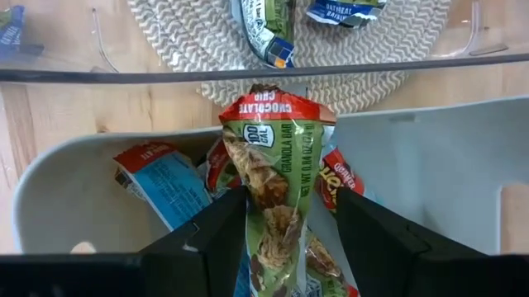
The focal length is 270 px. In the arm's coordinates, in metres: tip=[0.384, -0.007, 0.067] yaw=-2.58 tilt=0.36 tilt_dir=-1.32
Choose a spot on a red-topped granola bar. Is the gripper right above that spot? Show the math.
Red-topped granola bar: pixel (275, 178)
Where the gripper would land: (291, 197)
Offset right in the picture ≈ -0.009 m
Offset up in the picture ≈ 0.009 m
Picture right, in the arm's axes = (cos(yaw), sin(yaw)) = (cos(-2.58), sin(-2.58)) = (-0.846, -0.533)
Picture up, in the arm's axes = (-sin(yaw), cos(yaw)) = (0.533, -0.846)
Move = offset right * picture right + offset up * picture up = -0.009 * (-0.846, -0.533) + 0.009 * (0.533, -0.846) = (0.012, -0.003) m
Goal = tip + move = (0.384, -0.007) + (0.012, -0.003) = (0.396, -0.010) m
Distance to move = sqrt(0.012^2 + (-0.003)^2) = 0.012 m
Lined up (within 0.02 m)? 0.012 < 0.02, so yes
